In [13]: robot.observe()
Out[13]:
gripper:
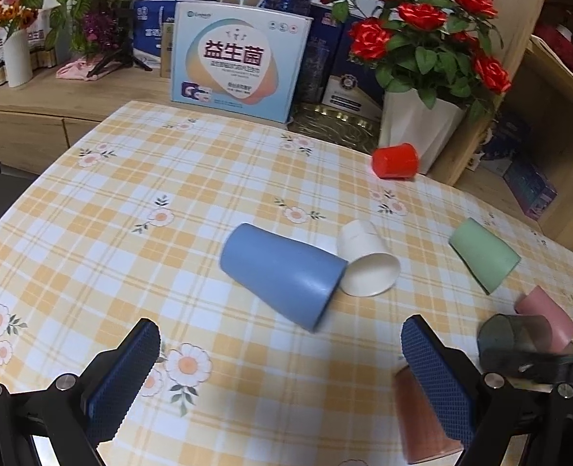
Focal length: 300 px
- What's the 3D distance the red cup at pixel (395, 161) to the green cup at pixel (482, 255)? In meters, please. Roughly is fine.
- 0.21 metres
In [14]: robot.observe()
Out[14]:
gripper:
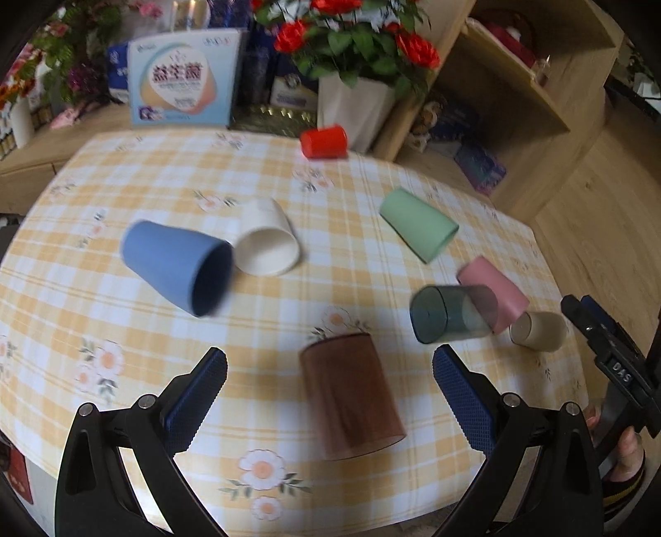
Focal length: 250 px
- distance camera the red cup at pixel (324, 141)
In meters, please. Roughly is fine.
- 0.39 metres
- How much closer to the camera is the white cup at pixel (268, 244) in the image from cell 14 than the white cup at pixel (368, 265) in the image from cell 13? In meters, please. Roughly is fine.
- 0.06 metres
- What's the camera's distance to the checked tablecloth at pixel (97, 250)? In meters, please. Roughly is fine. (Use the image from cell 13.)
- 0.27 metres
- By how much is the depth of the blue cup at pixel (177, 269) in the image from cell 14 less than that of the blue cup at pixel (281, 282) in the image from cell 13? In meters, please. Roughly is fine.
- 0.07 metres
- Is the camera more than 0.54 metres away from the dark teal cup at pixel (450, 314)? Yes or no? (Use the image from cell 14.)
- No
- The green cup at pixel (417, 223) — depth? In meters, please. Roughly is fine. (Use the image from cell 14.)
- 0.31 metres
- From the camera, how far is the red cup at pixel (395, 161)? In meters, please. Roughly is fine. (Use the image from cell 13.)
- 0.46 metres
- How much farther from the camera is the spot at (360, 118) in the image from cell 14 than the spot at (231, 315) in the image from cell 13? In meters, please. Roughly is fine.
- 0.15 metres
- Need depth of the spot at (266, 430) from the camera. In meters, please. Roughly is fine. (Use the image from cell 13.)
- 0.20 metres
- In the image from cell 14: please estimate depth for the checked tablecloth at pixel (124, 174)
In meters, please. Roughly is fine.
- 0.28 metres
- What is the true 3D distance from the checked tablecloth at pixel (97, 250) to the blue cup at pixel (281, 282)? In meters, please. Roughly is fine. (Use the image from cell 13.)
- 0.20 metres
